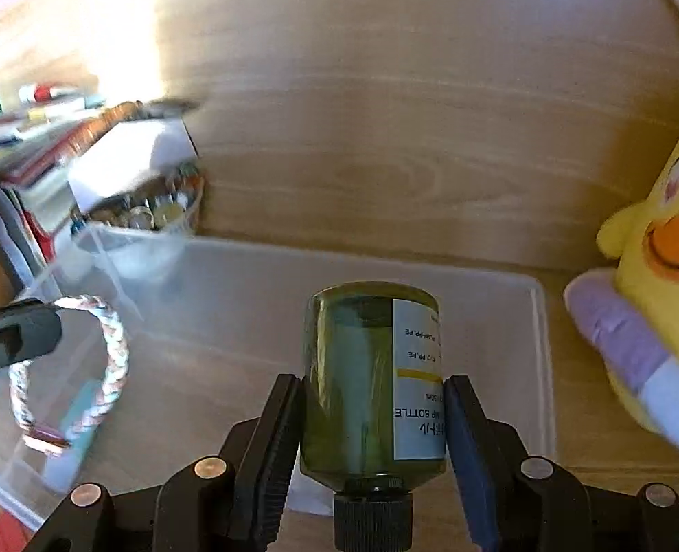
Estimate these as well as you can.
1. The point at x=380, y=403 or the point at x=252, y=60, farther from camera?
Farther: the point at x=252, y=60
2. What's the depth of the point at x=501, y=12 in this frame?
Roughly 19.2 cm.
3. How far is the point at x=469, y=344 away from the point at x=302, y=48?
Just about 20.2 cm.
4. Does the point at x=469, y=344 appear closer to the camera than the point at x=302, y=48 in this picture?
yes
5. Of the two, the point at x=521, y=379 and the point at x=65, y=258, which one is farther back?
That's the point at x=65, y=258.
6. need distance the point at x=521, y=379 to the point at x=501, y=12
Estimated: 19.5 cm.
